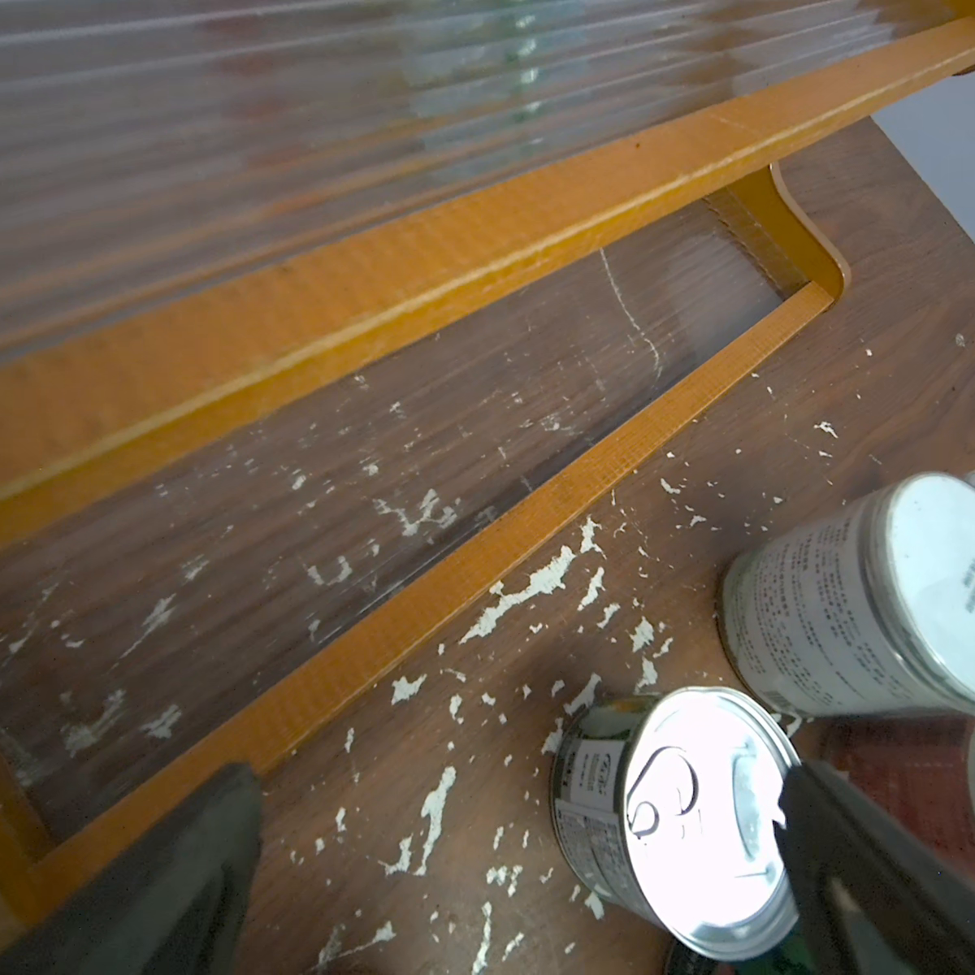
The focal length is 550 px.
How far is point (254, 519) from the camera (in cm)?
22.3
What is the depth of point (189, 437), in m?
0.079
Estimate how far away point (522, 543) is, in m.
0.234
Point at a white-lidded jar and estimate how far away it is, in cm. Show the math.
Location: (889, 611)
Edge pixels: (886, 487), (890, 711)
Span in pixels = sqrt((890 - 886)^2 + (711 - 487)^2) = 224 px
True span: about 8.3 cm
Depth = focal length * true span / span in pixels = 550 * 8.3 / 224 = 20.4 cm
